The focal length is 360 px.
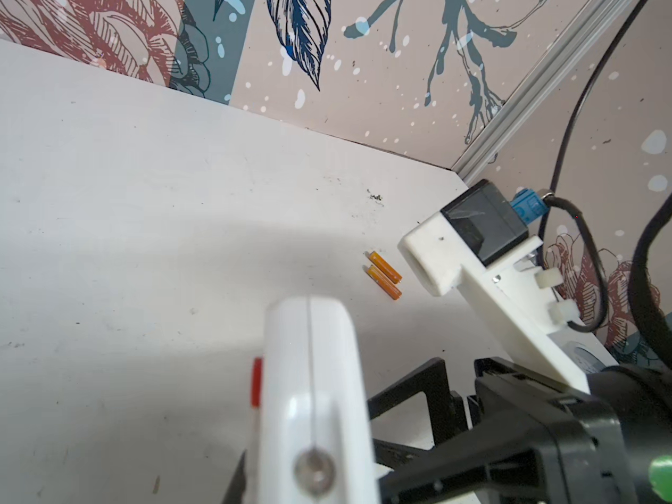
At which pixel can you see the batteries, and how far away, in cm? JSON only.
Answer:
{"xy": [383, 274], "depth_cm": 41.8}

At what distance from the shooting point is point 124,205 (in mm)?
281

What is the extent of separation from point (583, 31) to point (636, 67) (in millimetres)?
108

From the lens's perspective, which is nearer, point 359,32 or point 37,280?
point 37,280

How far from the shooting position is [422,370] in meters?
0.22

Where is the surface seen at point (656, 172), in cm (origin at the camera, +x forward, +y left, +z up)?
(62.5, -49.4, 11.5)

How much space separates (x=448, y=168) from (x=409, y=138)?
0.546 ft

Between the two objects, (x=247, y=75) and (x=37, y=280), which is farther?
(x=247, y=75)

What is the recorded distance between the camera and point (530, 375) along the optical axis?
0.532 ft

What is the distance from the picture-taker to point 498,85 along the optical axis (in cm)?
75.1

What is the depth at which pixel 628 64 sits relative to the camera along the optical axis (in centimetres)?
66.1

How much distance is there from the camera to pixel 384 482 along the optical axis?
0.400 feet

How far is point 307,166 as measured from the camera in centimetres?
49.5

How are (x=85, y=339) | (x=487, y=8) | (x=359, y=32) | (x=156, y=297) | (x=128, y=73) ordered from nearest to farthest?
(x=85, y=339) < (x=156, y=297) < (x=128, y=73) < (x=359, y=32) < (x=487, y=8)

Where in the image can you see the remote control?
(310, 417)

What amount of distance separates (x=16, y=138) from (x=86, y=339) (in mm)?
186

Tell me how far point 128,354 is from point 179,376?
34mm

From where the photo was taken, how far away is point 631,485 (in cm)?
11.9

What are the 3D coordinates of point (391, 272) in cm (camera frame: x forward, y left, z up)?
(41.5, -6.0, -2.2)
